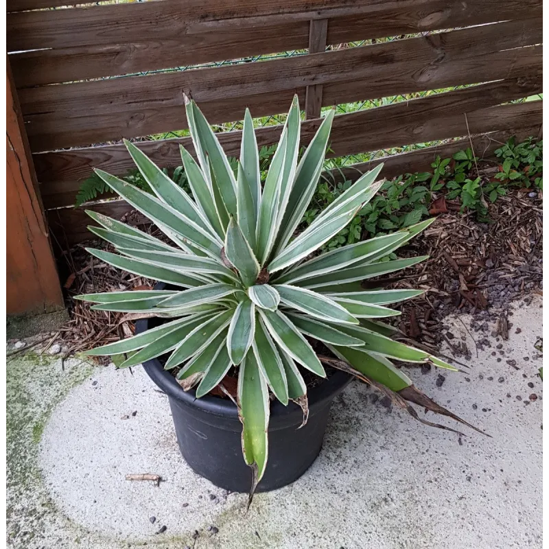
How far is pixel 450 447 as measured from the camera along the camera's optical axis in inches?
85.2

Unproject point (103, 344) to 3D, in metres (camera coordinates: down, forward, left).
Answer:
(0.35, 2.53, 0.86)

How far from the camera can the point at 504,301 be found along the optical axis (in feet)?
8.95

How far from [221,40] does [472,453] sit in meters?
2.13

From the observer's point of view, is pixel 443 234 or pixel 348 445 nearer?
pixel 348 445

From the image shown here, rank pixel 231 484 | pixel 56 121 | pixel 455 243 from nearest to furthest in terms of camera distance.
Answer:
pixel 231 484 → pixel 56 121 → pixel 455 243

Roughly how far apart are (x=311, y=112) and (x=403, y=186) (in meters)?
0.69

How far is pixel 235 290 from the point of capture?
5.15 feet

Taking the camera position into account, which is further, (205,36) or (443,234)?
(443,234)

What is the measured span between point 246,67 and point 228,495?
75.8 inches

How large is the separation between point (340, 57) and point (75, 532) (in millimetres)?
2394

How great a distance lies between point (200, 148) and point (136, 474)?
1348 millimetres

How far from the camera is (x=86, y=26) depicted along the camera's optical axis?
84.7 inches

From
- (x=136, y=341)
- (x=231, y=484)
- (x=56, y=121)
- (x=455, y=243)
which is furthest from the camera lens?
(x=455, y=243)

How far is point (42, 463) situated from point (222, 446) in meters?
0.85

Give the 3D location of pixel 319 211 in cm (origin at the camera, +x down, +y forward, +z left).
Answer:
(-34, 278, -25)

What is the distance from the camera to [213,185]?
1.55 metres

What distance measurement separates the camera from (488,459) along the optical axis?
212 centimetres

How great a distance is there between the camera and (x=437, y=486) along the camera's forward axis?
2.03m

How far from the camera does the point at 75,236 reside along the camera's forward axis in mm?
2805

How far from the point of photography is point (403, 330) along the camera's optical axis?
2.57m

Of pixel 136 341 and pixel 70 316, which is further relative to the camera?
pixel 70 316

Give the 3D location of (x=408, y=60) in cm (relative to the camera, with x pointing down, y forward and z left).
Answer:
(-112, 266, -70)
